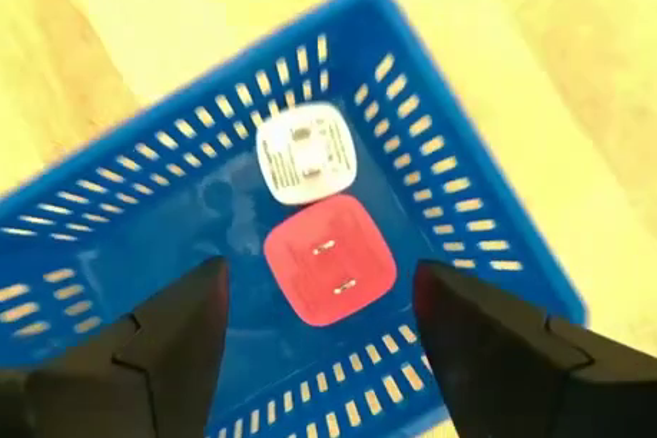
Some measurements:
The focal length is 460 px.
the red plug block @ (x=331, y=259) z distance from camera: 13.9 cm
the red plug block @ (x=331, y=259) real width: 3.4 cm
